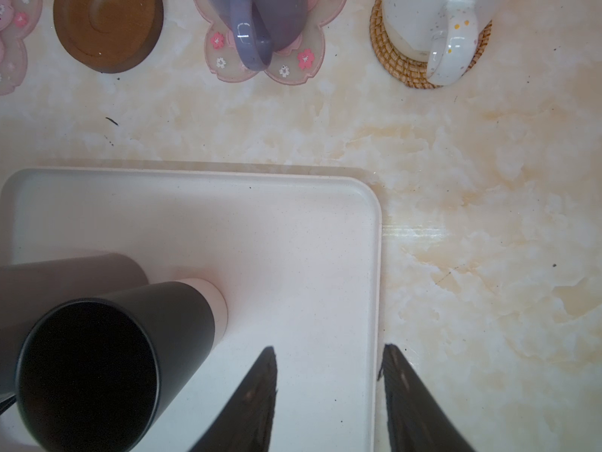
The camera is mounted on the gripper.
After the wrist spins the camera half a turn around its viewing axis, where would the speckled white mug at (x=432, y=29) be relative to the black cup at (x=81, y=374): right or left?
Left
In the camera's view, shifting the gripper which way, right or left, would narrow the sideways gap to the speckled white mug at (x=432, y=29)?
Right
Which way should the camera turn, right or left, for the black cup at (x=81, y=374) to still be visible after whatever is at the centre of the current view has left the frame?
Left
